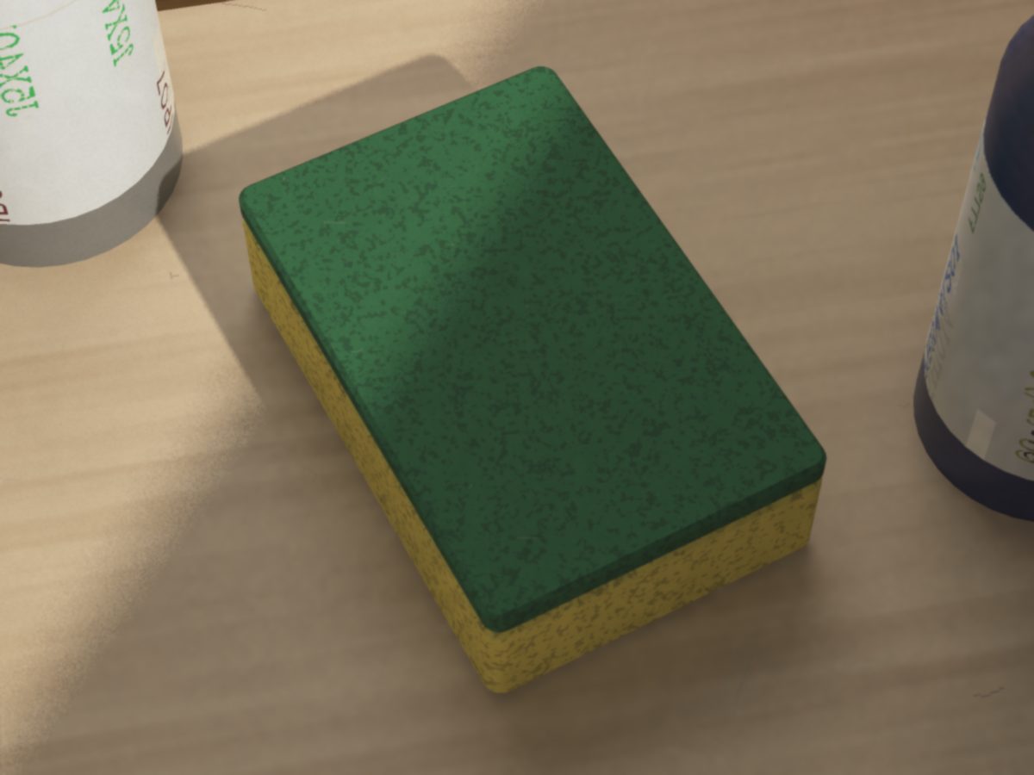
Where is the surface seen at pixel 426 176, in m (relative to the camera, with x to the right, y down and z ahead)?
(-0.018, -0.042, 0.451)

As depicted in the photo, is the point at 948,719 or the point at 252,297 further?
the point at 252,297

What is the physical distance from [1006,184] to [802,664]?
10.3cm

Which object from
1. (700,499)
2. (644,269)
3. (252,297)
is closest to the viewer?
(700,499)

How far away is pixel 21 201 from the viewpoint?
460 millimetres

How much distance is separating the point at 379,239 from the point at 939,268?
0.394 ft

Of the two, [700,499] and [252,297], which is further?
[252,297]

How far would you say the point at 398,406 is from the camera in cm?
42.2

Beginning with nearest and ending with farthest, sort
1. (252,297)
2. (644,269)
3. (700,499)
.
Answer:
(700,499), (644,269), (252,297)

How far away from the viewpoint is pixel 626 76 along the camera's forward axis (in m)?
0.506

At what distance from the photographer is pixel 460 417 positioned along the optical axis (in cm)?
42.1

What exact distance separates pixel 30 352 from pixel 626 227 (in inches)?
4.92

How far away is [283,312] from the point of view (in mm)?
455

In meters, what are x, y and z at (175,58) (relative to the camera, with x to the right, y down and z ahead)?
(-0.076, -0.073, 0.510)

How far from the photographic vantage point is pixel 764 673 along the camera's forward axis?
1.403ft

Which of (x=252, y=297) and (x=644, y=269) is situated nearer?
(x=644, y=269)

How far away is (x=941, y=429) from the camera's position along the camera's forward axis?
0.442 m

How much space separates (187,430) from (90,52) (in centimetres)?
7.7

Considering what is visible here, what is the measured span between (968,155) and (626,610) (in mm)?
140

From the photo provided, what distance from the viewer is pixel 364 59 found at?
0.509 m

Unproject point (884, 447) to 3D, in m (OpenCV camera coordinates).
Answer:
(0.073, 0.012, 0.454)

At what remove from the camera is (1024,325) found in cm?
39.8

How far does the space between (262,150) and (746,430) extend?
0.450 ft
